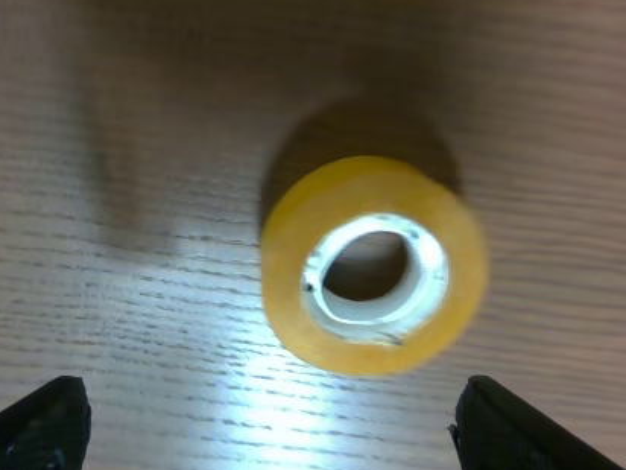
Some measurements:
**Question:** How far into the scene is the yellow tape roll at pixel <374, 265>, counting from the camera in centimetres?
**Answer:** Looks like 14 centimeters.

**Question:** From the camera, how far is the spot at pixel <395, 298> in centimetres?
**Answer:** Its depth is about 13 centimeters.

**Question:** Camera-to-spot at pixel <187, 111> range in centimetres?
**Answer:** It's roughly 12 centimeters from the lens.

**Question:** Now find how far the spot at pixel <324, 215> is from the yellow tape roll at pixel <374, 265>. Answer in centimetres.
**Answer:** I get 3 centimeters.

